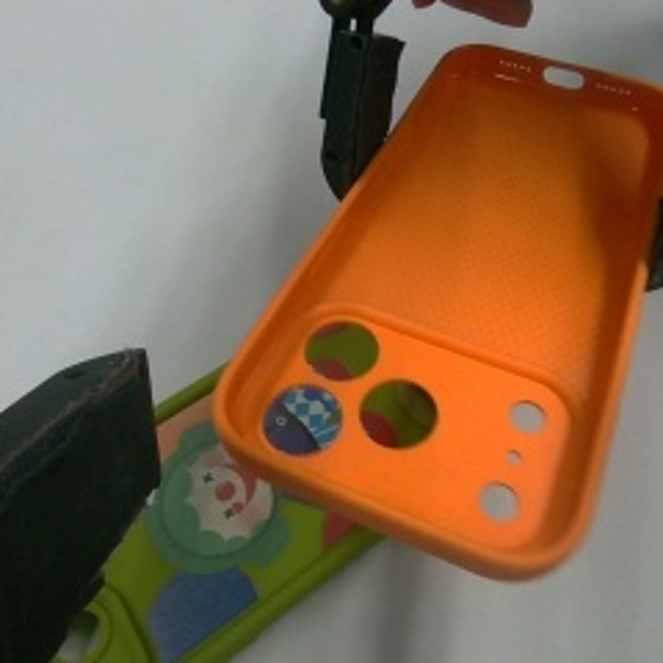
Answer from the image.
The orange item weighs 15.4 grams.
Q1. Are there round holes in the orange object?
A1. Yes, there are several.

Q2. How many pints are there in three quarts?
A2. There are six pints in three quarts.

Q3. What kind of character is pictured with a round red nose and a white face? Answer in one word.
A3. Clown

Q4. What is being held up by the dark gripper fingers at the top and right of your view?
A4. They are holding an orange phone case.

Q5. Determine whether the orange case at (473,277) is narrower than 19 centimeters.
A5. Yep.

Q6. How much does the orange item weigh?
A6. The orange item weighs 15.4 grams.

